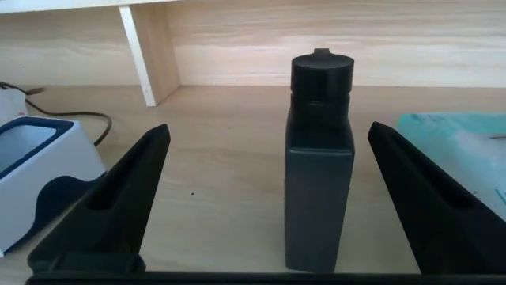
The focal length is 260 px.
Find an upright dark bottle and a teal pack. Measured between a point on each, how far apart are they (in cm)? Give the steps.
Upright dark bottle: pixel (318, 182), depth ≈ 13.1 cm
Teal pack: pixel (458, 134), depth ≈ 19.5 cm
Offset across the image ≈ 12.6 cm
Depth offset = 19.5 - 13.1 = 6.4 cm
Total distance = √(offset across the image² + depth offset²) = √(12.6² + 6.4²) = 14.1 cm
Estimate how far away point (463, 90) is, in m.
0.405
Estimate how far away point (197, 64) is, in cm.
50.0
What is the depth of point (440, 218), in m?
0.076
